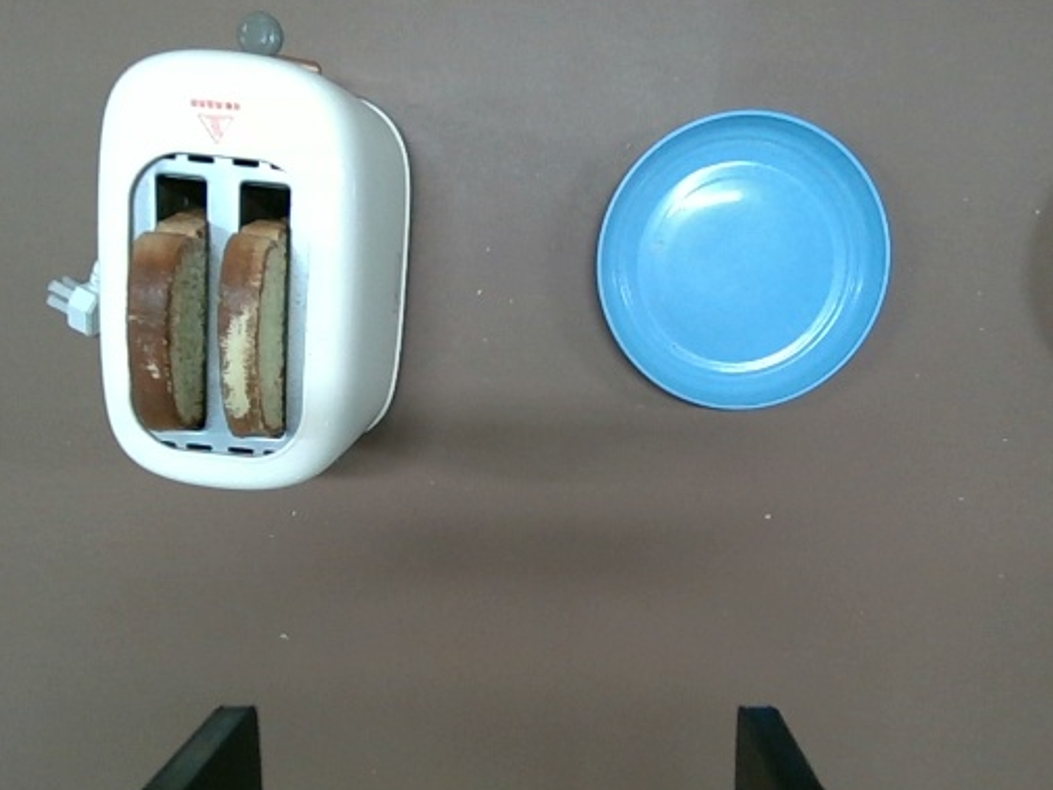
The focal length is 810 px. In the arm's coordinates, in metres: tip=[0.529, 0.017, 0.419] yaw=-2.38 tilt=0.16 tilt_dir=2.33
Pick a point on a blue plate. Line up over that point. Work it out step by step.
Blue plate: at (742, 260)
Where the gripper would land: (536, 358)
Offset right in the image ~ 0.143 m
Offset up in the image ~ 0.066 m
Image right, in the arm's axes = (cos(yaw), sin(yaw)) = (cos(-2.38), sin(-2.38)) = (-0.724, -0.690)
Image up, in the arm's axes = (-sin(yaw), cos(yaw)) = (0.690, -0.724)
Move = offset right * image right + offset up * image up = 0.143 * (-0.724, -0.690) + 0.066 * (0.690, -0.724) = (-0.058, -0.146) m
New position = tip + move = (0.529, 0.017) + (-0.058, -0.146) = (0.471, -0.129) m
Length of the move = sqrt((-0.058)**2 + (-0.146)**2) = 0.157 m
Lined up before the move (within 0.02 m)? 0.157 >= 0.02, so no
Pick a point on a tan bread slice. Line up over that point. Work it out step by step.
Tan bread slice: at (255, 266)
Where the gripper would land: (536, 358)
Offset right in the image ~ -0.121 m
Offset up in the image ~ 0.080 m
Image right, in the arm's axes = (cos(yaw), sin(yaw)) = (cos(-2.38), sin(-2.38)) = (-0.724, -0.690)
Image up, in the arm's axes = (-sin(yaw), cos(yaw)) = (0.690, -0.724)
Move = offset right * image right + offset up * image up = -0.121 * (-0.724, -0.690) + 0.080 * (0.690, -0.724) = (0.143, 0.026) m
New position = tip + move = (0.529, 0.017) + (0.143, 0.026) = (0.672, 0.043) m
Length of the move = sqrt(0.143**2 + 0.026**2) = 0.145 m
Lined up before the move (within 0.02 m)? 0.145 >= 0.02, so no
